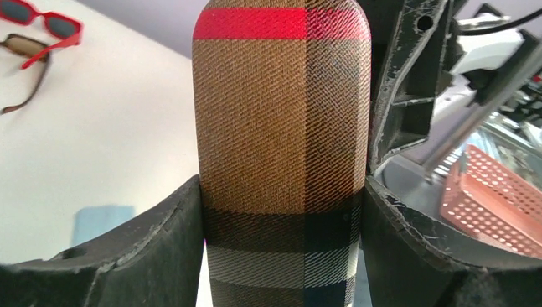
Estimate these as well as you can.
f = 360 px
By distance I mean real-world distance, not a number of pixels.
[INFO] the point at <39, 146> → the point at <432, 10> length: 51.2 cm
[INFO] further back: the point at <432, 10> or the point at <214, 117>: The point at <432, 10>
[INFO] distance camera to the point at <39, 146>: 49.7 cm
